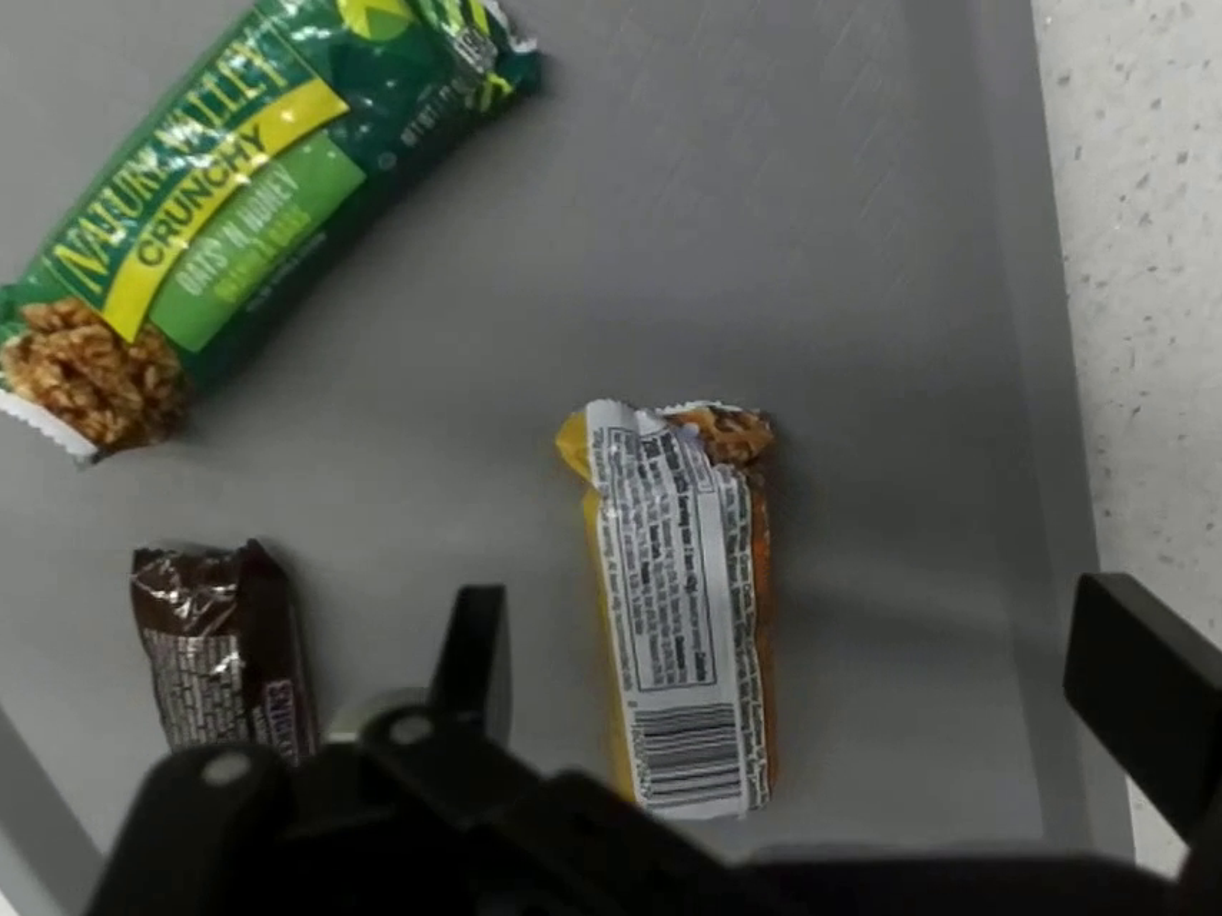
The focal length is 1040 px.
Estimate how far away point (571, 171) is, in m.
0.230
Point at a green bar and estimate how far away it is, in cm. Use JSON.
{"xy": [241, 215], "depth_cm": 20.6}
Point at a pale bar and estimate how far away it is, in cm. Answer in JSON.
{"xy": [686, 616], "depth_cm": 24.4}
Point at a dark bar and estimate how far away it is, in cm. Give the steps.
Position in the image: (228, 644)
Endpoints: (149, 666), (303, 637)
Apparent span = √((303 − 149)² + (666 − 637)²) = 157 px
Real span ≈ 3.6 cm
Depth = focal length × real span / apparent span = 1040 × 3.6 / 157 = 23.8 cm
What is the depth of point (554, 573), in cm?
27.1
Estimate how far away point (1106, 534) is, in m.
0.278
